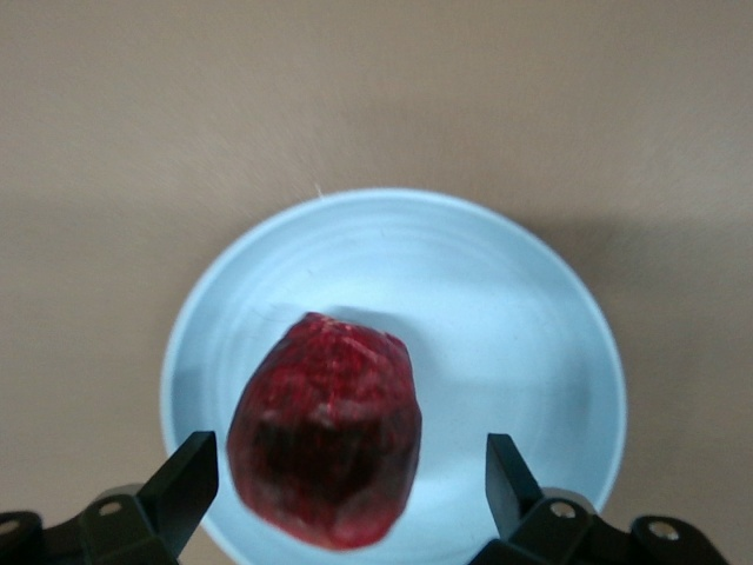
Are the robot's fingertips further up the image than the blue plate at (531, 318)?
No.
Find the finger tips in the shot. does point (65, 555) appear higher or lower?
Lower.
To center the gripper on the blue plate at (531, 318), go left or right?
Right.
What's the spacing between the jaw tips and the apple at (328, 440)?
~3.5 centimetres.
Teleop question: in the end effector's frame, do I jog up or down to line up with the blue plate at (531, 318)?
Up.
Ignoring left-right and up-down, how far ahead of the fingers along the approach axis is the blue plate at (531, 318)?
~4.0 centimetres.
